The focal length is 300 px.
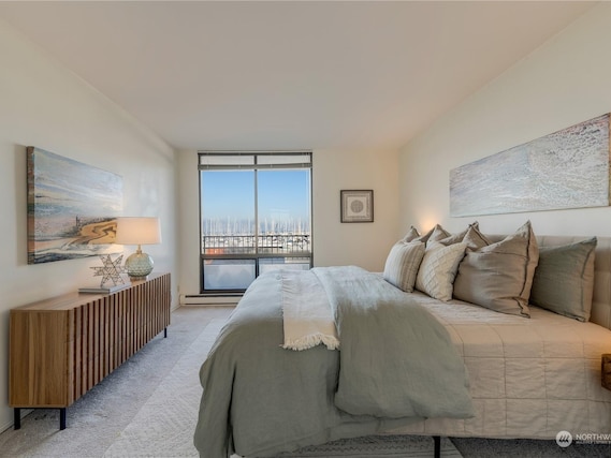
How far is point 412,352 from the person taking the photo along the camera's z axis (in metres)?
1.42

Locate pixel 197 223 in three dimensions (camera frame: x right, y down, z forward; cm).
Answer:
(-174, -9, 474)

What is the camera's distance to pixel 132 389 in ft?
7.22

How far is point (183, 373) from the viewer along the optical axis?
2459 mm

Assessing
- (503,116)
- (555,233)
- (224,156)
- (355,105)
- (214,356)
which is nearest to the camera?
(214,356)

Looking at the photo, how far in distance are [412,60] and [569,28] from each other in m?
0.90

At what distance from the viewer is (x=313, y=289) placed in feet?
7.28

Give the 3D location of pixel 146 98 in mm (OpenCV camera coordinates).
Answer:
(-1488, -1223, 2746)

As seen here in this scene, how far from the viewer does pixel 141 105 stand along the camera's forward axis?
2909mm

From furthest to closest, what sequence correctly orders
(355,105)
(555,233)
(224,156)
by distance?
(224,156) > (355,105) > (555,233)

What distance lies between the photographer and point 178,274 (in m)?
4.62

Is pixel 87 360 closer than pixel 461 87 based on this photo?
Yes

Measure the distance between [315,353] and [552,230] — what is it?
1827 mm

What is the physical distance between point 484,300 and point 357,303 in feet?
2.63

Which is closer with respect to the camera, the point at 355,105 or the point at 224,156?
the point at 355,105

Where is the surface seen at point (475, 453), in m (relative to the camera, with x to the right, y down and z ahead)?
(0.90, 1.19, 1.64)

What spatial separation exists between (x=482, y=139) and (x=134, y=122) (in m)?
3.53

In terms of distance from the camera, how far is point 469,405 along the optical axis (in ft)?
4.61

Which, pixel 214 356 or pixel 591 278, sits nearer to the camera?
pixel 214 356

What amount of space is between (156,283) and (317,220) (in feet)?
8.40

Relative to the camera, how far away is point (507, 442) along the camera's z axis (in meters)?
1.72

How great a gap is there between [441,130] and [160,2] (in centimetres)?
299

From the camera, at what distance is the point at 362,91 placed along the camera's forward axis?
2725 mm
